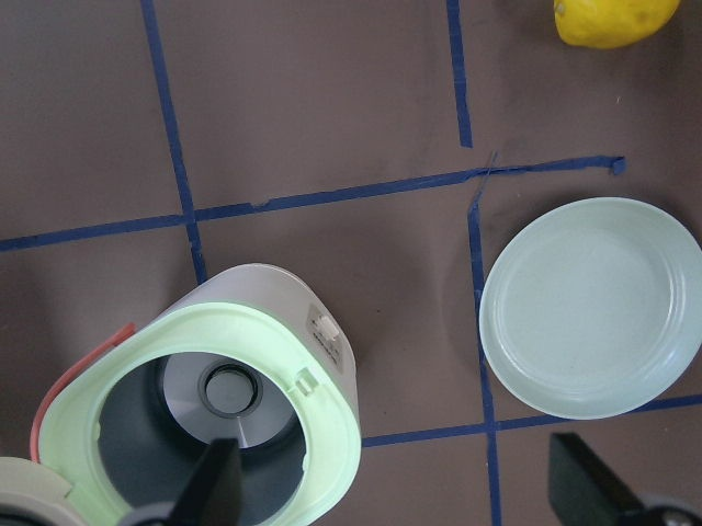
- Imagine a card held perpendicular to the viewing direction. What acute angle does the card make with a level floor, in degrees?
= 13
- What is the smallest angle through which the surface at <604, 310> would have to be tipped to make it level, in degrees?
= 1
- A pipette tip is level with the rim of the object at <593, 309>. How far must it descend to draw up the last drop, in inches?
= 0.6
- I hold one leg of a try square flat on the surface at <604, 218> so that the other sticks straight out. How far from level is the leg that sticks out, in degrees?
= 69
